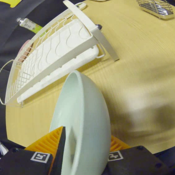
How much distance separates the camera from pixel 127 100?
0.15 metres

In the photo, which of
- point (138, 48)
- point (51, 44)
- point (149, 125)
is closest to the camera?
point (149, 125)

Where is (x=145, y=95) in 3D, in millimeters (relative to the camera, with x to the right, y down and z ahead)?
(88, 14, 134)

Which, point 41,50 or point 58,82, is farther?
point 41,50

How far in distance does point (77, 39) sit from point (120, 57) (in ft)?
0.52

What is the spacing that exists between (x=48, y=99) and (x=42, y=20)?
744mm

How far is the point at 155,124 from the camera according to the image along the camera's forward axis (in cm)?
11.0

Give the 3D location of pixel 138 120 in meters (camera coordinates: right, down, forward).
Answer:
(0.076, 0.054, 0.127)

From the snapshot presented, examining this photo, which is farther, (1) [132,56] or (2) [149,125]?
(1) [132,56]

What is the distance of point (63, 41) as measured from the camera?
0.29 meters

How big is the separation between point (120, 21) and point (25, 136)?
534 mm

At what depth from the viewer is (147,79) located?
13.8cm

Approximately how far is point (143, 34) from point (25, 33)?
889 millimetres

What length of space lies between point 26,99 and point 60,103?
0.714 feet

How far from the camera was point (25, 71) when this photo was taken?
364mm

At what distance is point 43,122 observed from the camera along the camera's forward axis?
236mm

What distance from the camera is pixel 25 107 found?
12.29 inches

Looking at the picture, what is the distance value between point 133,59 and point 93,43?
0.273 feet

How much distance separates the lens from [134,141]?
0.12 meters

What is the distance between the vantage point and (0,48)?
0.63 m

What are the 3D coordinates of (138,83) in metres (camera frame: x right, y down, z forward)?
(0.082, -0.007, 0.145)

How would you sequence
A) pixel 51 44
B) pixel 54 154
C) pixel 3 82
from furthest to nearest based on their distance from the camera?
pixel 3 82 > pixel 51 44 > pixel 54 154

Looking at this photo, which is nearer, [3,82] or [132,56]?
[132,56]
